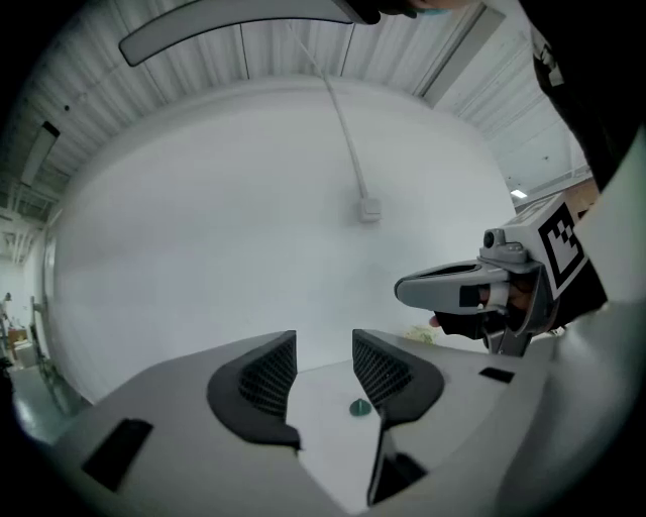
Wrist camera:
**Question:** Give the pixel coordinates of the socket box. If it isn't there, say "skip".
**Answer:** x=370, y=210

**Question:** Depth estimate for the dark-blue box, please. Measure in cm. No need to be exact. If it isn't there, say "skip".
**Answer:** skip

